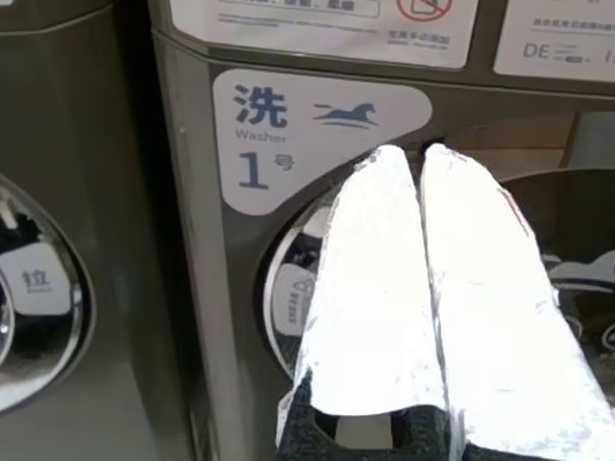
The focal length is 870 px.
Give me the depth of the surface at (96, 426). A rough figure will do. Answer: 41 in
please estimate depth for the surface at (66, 233)
A rough figure will do. Answer: 30 in
I'd like the distance from the camera to the surface at (231, 88). A rough figure will do. Answer: 23 in
What's the distance from my viewpoint to the surface at (441, 46)? A rough figure will do. Answer: 21 in
